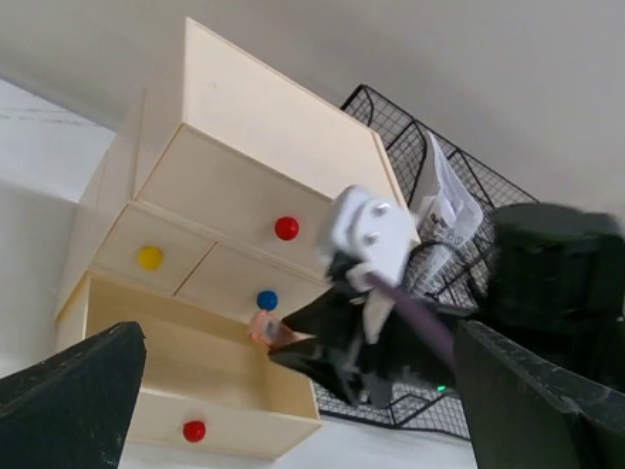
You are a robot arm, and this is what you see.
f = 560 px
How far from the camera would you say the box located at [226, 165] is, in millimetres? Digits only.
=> 398
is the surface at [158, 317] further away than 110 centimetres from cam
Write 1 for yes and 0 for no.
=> 0
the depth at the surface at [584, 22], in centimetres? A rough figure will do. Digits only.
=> 76
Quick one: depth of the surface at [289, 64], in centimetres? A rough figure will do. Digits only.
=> 74
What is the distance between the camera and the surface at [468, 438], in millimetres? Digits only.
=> 756
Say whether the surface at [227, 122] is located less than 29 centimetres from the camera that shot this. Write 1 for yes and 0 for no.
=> 0
